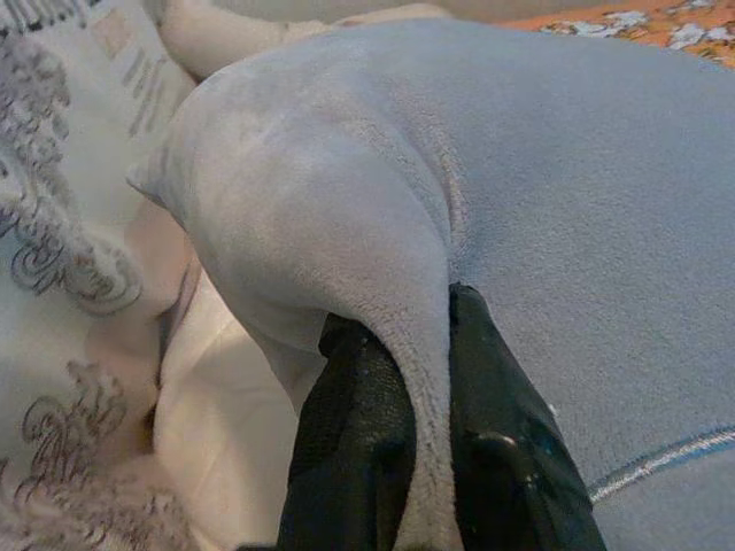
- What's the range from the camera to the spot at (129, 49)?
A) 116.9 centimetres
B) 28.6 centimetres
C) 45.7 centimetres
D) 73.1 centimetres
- D)
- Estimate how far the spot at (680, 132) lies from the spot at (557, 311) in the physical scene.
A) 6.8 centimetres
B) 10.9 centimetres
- A)
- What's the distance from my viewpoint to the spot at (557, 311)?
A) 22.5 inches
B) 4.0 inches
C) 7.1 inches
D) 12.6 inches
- B)
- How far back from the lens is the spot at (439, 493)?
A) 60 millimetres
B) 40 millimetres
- A)
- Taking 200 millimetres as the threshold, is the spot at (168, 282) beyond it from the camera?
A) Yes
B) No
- A)
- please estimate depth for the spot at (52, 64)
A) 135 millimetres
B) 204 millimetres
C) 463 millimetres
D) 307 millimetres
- C)
